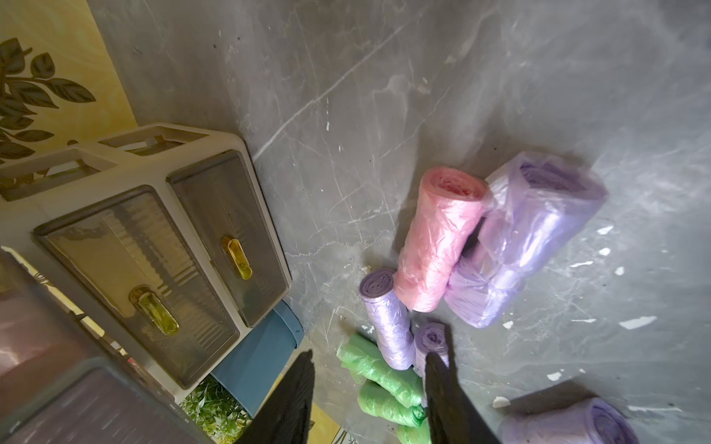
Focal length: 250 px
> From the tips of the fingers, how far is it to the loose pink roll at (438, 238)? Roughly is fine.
3 in
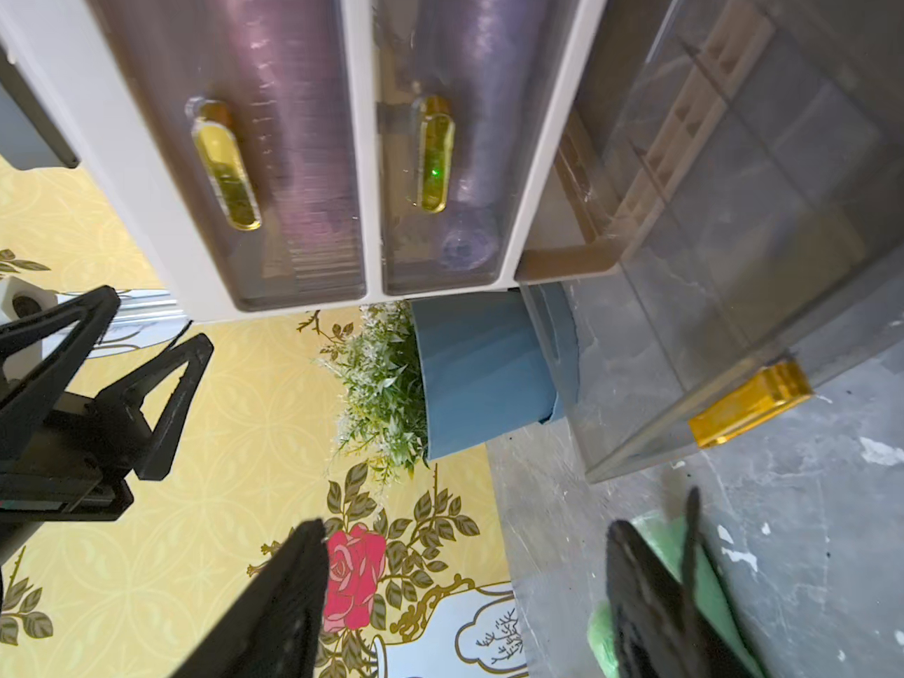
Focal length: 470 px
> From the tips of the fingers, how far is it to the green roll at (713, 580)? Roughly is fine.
8 in
